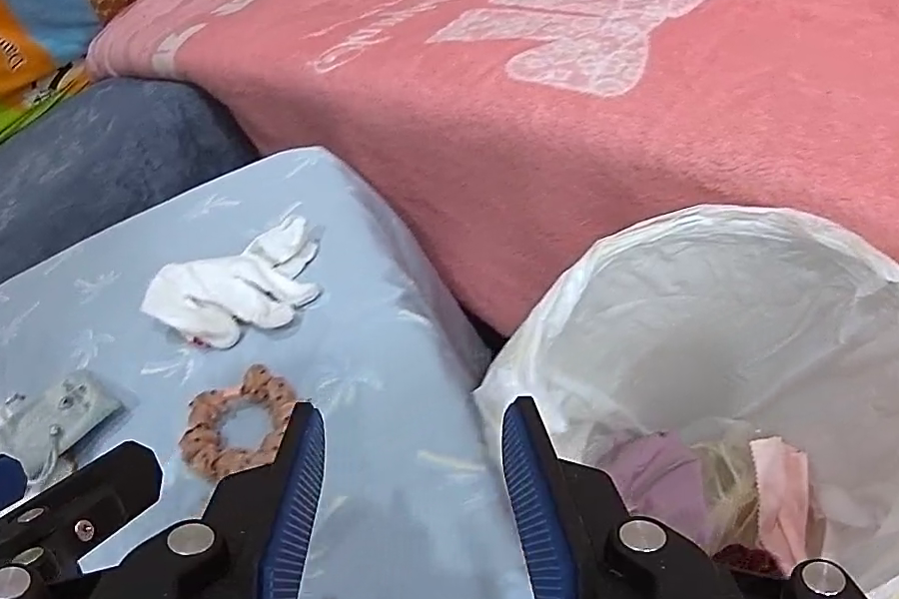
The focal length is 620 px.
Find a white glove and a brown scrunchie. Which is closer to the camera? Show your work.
White glove: pixel (205, 298), depth ≈ 38.2 cm
Brown scrunchie: pixel (205, 450), depth ≈ 29.8 cm
Comparison: 29.8 < 38.2
Closer to the camera: brown scrunchie
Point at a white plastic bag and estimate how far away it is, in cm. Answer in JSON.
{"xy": [693, 319], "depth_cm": 36.6}
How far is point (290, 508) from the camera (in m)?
0.09
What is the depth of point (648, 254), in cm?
33.6
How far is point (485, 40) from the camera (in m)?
0.50
